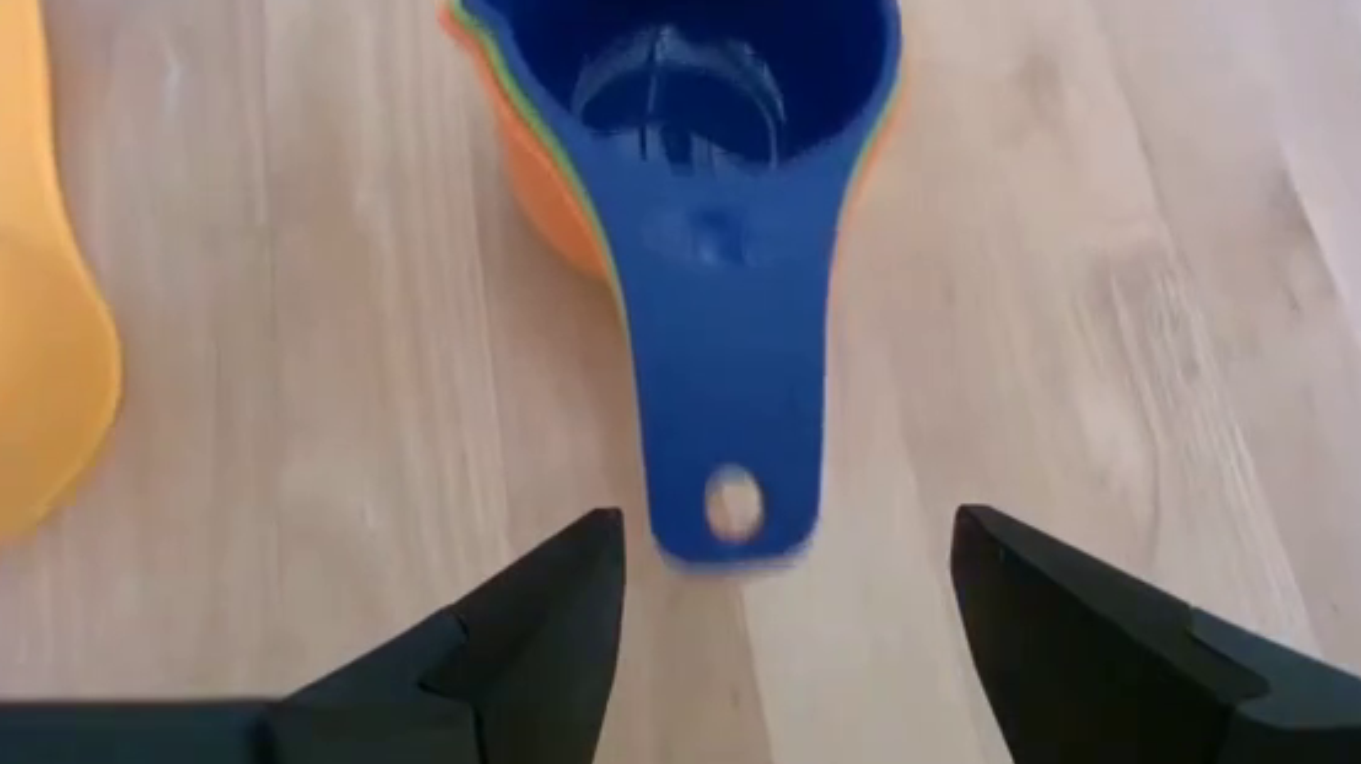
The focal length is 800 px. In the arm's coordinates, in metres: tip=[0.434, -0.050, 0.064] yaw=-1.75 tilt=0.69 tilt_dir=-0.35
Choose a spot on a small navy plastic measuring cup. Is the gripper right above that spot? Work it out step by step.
Small navy plastic measuring cup: at (696, 70)
Going straight down, the gripper lands at: (756, 557)
Gap right in the picture ≈ -0.010 m
Gap up in the picture ≈ 0.103 m
Picture right, in the arm's axes = (cos(yaw), sin(yaw)) = (cos(-1.75), sin(-1.75)) = (-0.178, -0.984)
Picture up, in the arm's axes = (-sin(yaw), cos(yaw)) = (0.984, -0.178)
Move = gap right × picture right + gap up × picture up = -0.010 × (-0.178, -0.984) + 0.103 × (0.984, -0.178) = (0.103, -0.008) m
New position = tip + move = (0.434, -0.050) + (0.103, -0.008) = (0.537, -0.058) m
Length of the move = √(0.103² + (-0.008)²) = 0.103 m
Lined up (within 0.02 m)? 0.103 ≥ 0.02, so no
